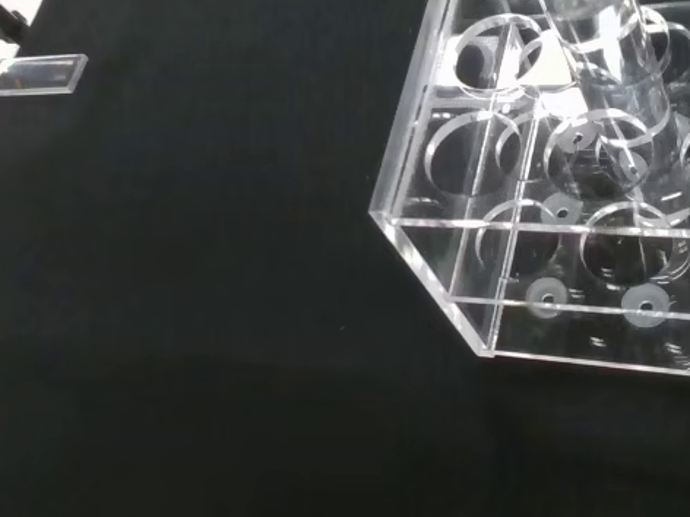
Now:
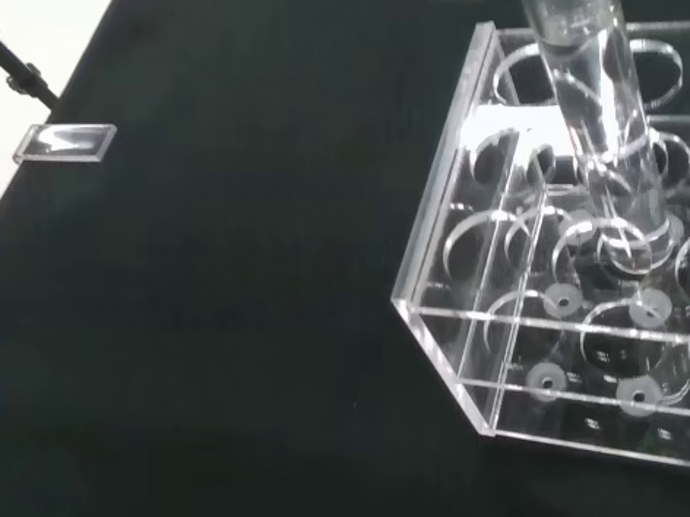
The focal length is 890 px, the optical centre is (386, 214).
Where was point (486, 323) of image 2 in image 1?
[478, 233]
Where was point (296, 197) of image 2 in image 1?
[276, 119]
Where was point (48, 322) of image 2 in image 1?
[27, 263]
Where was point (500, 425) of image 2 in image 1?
[499, 345]
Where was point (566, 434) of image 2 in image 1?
[570, 352]
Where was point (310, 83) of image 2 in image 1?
out of view
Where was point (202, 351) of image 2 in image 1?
[186, 284]
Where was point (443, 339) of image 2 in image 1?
[432, 256]
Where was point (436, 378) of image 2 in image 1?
[426, 298]
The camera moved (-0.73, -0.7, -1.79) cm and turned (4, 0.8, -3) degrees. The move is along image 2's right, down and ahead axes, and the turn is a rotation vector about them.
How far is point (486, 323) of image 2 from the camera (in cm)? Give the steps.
Same point in image 1: (478, 233)
Lens distortion: small
Without the rotation = (478, 233) rotated by (-4, -0.8, 3) degrees = (463, 300)
Disparity in x = 463 - 486 = -23 px
Pixels from centre = 463 - 386 = 77 px
Depth = (focal length × move right - pixels from centre × move ahead) / disparity = (890 × (-0.73) - 77 × (-1.79)) / (-23) = (-649.7 - (-137.83)) / (-23) = -511.87 / (-23) = 22.3 cm
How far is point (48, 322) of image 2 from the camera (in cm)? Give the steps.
Same point in image 1: (27, 263)
Lens distortion: small
Without the rotation = (27, 263) rotated by (-4, -0.8, 3) degrees = (7, 307)
Disparity in x = 7 - 48 = -41 px
Pixels from centre = 7 - 386 = -379 px
Depth = (focal length × move right - pixels from centre × move ahead) / disparity = (890 × (-0.73) - (-379) × (-1.79)) / (-41) = (-649.7 - 678.41) / (-41) = -1328.11 / (-41) = 32.4 cm
